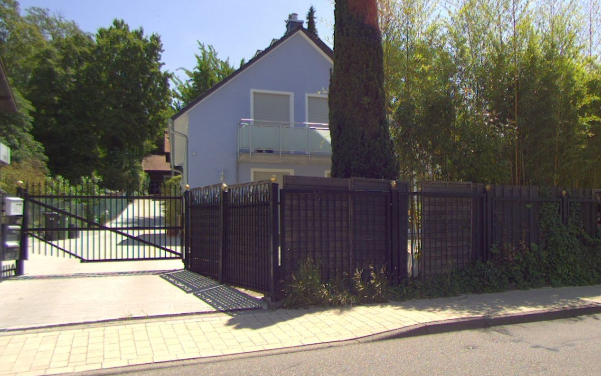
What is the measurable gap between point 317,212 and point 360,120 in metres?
2.16

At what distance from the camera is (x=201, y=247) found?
383 inches

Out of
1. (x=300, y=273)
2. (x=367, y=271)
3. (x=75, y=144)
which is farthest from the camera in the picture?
(x=75, y=144)

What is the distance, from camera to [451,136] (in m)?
9.81

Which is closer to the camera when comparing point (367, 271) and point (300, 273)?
point (300, 273)

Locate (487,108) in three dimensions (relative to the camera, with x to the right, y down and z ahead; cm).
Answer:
(337, -138, 828)

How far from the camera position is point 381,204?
26.5 ft

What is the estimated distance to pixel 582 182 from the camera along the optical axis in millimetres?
10107

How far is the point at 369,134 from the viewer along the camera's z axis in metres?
8.74

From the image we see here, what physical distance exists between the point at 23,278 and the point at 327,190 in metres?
5.83

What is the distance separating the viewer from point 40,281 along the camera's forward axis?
860 cm

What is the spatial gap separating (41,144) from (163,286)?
145ft

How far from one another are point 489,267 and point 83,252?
31.6ft

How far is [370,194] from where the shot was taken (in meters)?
8.01

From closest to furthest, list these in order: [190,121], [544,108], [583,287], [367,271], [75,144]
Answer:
[367,271], [583,287], [544,108], [190,121], [75,144]

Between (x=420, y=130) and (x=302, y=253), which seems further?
(x=420, y=130)

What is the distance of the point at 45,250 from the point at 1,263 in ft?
6.79

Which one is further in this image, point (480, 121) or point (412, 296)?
point (480, 121)

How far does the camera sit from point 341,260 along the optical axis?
772 cm

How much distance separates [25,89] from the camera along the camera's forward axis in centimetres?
4624

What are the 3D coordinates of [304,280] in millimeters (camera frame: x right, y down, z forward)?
(61, 1406, 7288)

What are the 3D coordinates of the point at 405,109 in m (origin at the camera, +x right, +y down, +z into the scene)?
(2.14, -1.53, 9.42)

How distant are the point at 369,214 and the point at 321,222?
0.96 metres
